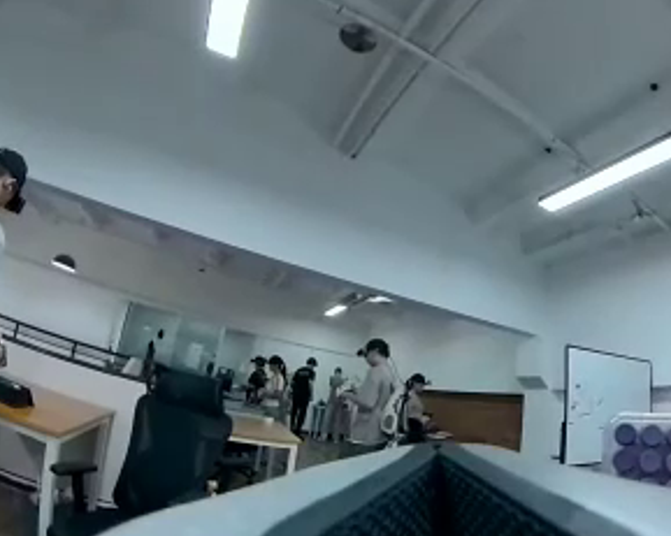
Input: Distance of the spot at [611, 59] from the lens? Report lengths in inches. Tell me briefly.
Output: The depth of the spot at [611, 59] is 66.1 in.
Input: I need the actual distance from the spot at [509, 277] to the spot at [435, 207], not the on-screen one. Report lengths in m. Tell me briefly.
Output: The straight-line distance between the spot at [509, 277] and the spot at [435, 207] is 1.226 m.
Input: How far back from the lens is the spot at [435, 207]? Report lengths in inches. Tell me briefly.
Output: Relative to the camera, the spot at [435, 207] sits at a depth of 142.1 in.
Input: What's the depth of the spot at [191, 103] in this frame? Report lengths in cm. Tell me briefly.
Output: The z-distance from the camera to the spot at [191, 103] is 301.8 cm.
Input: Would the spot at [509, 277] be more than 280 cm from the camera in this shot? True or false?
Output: true
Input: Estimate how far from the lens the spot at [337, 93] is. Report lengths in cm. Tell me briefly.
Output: The estimated depth of the spot at [337, 93] from the camera is 291.7 cm.
